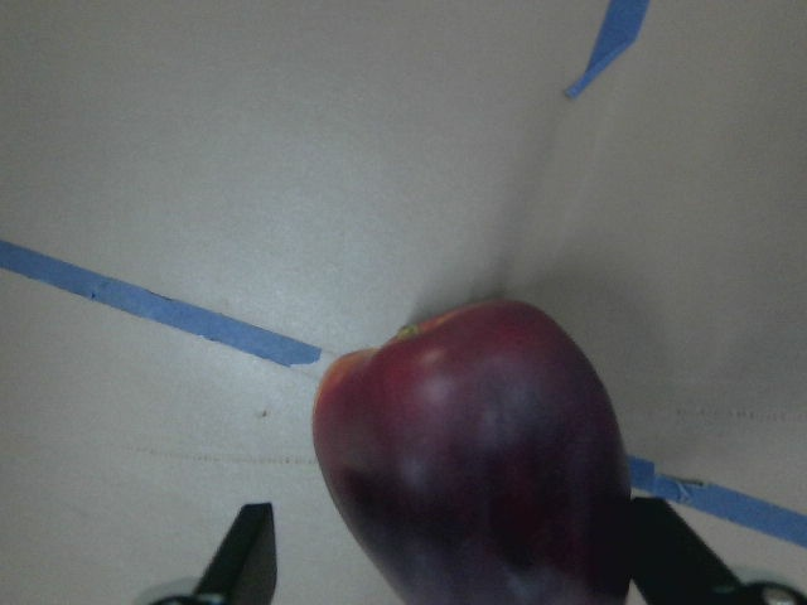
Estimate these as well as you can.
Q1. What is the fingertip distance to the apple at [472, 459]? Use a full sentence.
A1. The straight-line distance between the gripper tips and the apple at [472, 459] is 4.8 cm.

